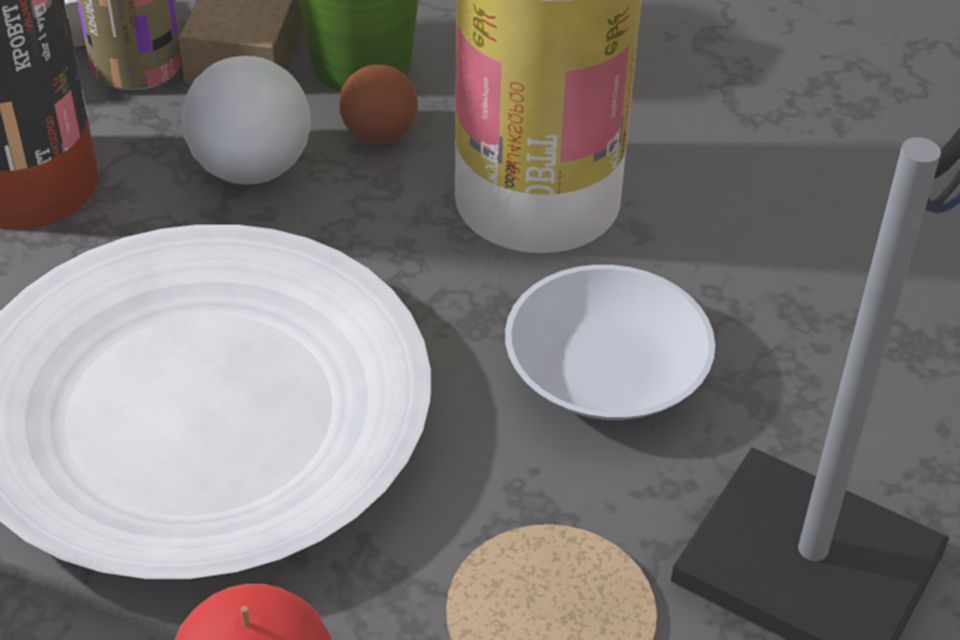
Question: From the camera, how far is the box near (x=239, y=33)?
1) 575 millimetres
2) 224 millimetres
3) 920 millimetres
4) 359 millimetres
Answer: 3)

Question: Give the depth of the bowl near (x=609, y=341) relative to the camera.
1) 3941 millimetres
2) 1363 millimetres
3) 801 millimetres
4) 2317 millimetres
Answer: 3)

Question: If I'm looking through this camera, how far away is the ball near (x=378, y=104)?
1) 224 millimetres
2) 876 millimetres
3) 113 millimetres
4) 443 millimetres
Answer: 2)

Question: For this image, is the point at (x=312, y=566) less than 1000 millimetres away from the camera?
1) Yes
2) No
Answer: 1)

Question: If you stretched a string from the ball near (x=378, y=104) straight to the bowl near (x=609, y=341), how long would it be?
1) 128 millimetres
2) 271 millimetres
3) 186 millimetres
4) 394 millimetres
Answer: 3)

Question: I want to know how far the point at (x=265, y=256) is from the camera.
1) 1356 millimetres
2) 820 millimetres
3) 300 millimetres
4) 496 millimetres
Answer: 2)

